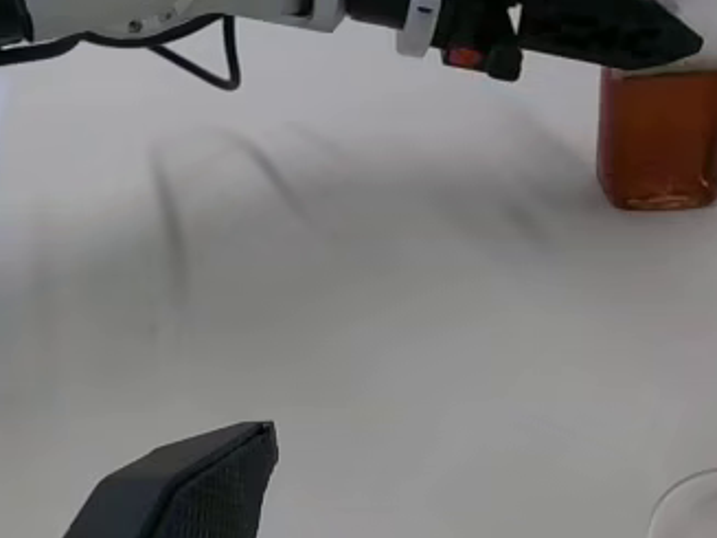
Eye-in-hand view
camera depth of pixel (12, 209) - 41 centimetres.
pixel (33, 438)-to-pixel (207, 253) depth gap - 8 centimetres.
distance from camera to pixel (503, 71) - 34 centimetres.
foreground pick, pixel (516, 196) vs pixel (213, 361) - Pixel (213, 361).
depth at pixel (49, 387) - 31 centimetres.
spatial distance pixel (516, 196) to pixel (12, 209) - 22 centimetres.
